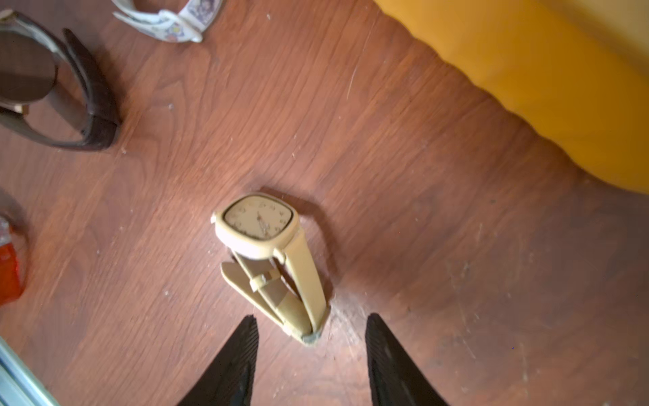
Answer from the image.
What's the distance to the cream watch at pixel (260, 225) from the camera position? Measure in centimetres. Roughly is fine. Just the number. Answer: 10
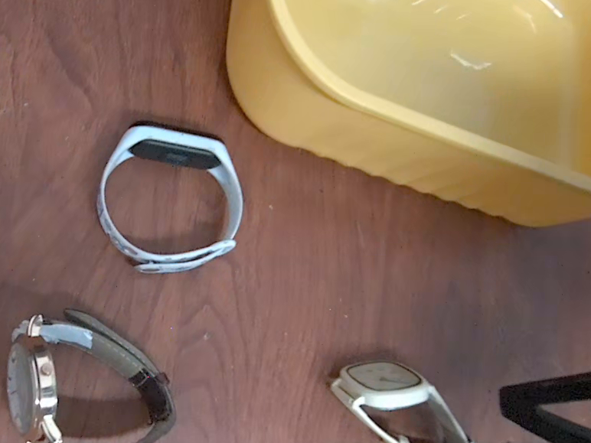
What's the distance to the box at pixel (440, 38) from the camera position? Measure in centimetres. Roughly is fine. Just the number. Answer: 35
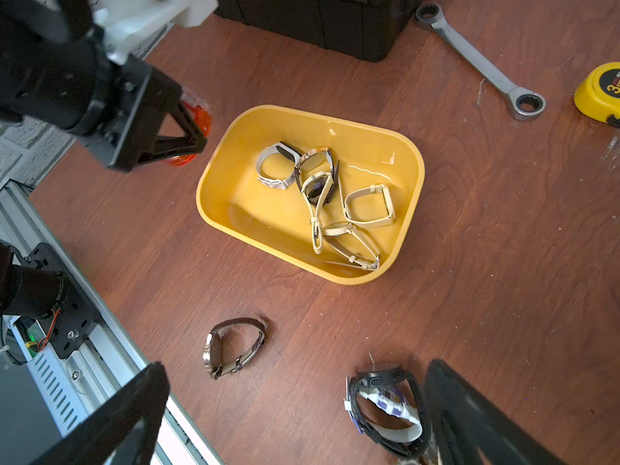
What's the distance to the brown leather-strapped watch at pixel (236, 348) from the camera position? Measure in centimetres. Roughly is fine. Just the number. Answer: 31
